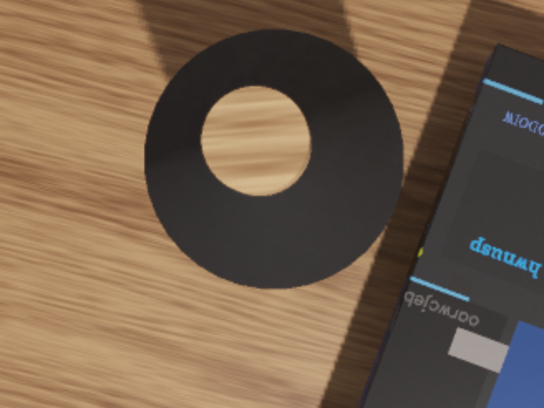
how far away is point x=289, y=315 from the bottle at x=274, y=160
A. 31.7 centimeters
B. 59.6 centimeters
A
Could you tell me how far apart point x=291, y=22 and point x=170, y=143 really are?
A. 79.4 centimeters
B. 46.2 centimeters
C. 26.9 centimeters
C
Work out how far the bottle at x=274, y=160 is from the camera's viewpoint.
A. 38.0 centimeters
B. 18.5 centimeters
A
I'd like to know which is nearer the camera: point x=432, y=347 or point x=294, y=90.
A. point x=294, y=90
B. point x=432, y=347
A
Work out how far point x=291, y=22 is from the camera's viewpoint.
A. 27.6 centimeters
B. 17.4 centimeters
C. 43.7 centimeters
D. 69.4 centimeters
D
From where this photo was taken, how far away is point x=289, y=315?
A. 137.3 centimeters
B. 68.8 centimeters
C. 97.2 centimeters
B
Of point x=170, y=143 and point x=126, y=143, which sits deeper in the scene?
A. point x=170, y=143
B. point x=126, y=143
B
